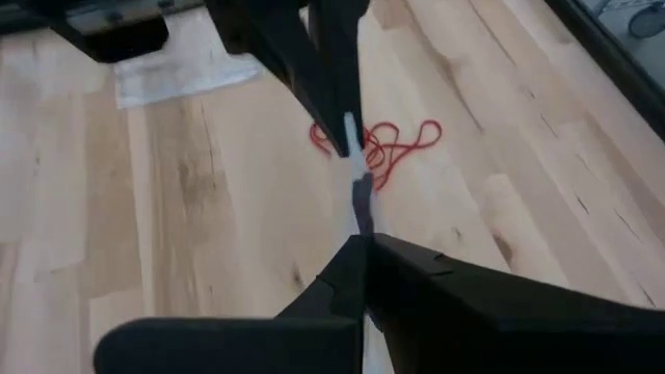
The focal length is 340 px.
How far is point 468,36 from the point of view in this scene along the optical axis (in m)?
0.415

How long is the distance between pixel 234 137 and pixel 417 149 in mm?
189

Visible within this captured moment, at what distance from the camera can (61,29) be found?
0.125 metres

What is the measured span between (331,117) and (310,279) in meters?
0.193

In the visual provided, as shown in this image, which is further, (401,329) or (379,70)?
(379,70)

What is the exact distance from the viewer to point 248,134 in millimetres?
350

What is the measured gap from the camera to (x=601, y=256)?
30.4cm

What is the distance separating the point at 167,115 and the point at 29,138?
0.139 metres

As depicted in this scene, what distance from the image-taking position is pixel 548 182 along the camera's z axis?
1.095 ft

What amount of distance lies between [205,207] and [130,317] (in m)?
0.108

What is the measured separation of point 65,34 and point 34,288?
0.848 feet

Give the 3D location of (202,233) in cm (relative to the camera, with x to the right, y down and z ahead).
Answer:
(-12.0, 4.0, 30.5)

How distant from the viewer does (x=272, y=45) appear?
0.123m

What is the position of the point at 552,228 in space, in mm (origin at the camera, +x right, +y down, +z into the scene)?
(205, 37, 314)

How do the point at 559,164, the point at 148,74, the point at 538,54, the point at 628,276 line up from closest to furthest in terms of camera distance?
the point at 628,276 → the point at 559,164 → the point at 148,74 → the point at 538,54

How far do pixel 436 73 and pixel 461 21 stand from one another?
9.8 cm

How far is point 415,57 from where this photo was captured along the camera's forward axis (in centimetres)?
39.9

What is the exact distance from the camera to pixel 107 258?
294 millimetres

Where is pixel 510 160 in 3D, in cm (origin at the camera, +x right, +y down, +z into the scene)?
(18.1, -2.9, 34.3)

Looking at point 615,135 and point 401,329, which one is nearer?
point 401,329

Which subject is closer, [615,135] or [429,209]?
[429,209]

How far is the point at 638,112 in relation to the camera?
14.66 inches

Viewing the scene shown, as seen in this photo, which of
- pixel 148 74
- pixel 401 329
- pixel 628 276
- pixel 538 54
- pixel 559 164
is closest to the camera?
pixel 401 329
